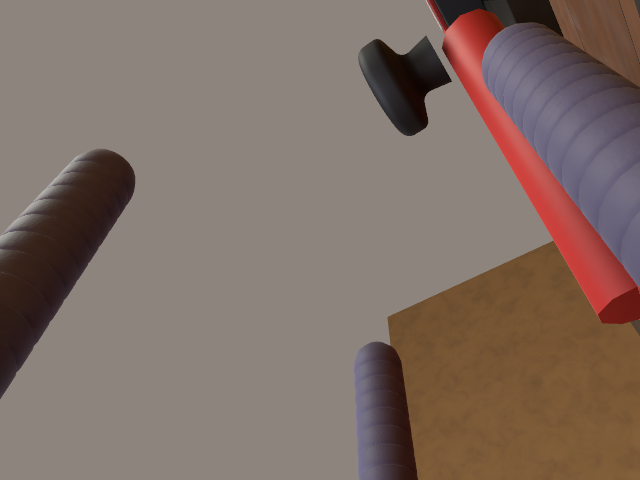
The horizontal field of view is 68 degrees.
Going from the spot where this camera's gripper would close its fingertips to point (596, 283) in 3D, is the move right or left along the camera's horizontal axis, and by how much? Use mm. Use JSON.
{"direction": "right", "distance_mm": 61}

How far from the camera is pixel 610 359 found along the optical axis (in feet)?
12.388

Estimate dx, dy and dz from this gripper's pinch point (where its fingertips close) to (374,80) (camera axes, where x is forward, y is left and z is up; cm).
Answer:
(3.3, -1.7, 5.0)

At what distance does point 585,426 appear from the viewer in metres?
3.557

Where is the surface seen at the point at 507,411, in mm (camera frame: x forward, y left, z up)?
(3999, -1571, -1437)

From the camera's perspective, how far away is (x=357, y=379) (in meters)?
0.160

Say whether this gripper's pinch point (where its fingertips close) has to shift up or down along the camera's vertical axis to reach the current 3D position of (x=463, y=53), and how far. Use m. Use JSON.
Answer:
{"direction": "up", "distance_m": 0.056}

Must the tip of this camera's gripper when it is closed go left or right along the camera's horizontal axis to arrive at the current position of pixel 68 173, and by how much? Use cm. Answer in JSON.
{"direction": "left", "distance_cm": 6.2}

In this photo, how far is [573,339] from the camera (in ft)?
13.372

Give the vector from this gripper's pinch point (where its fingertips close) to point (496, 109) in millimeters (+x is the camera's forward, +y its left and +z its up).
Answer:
(6, -52, 31)

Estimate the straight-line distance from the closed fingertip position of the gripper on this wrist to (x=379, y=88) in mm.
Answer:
60

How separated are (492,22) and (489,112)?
0.039 metres

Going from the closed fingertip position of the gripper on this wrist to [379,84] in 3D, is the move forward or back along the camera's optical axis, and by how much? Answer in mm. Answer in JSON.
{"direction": "forward", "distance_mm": 33}

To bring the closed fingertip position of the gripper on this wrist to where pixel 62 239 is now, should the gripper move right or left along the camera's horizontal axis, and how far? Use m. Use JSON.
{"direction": "left", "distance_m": 0.055}

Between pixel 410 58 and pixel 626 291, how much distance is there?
115mm

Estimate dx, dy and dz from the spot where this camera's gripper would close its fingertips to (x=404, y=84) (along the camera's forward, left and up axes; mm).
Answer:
(33, -28, 48)

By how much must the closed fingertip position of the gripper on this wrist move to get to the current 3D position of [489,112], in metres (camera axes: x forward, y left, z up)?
(0.010, -0.051, 0.032)

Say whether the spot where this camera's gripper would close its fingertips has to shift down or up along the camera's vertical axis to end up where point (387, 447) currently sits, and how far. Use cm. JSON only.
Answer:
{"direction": "down", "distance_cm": 6.7}

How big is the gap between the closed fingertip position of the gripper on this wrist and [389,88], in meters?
0.061
